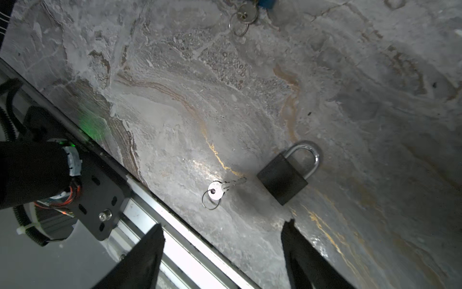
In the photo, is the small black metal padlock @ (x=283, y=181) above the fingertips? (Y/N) Y
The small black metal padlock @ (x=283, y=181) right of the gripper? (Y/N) Y
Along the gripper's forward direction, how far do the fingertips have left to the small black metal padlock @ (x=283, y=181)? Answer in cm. roughly 4.3 centimeters
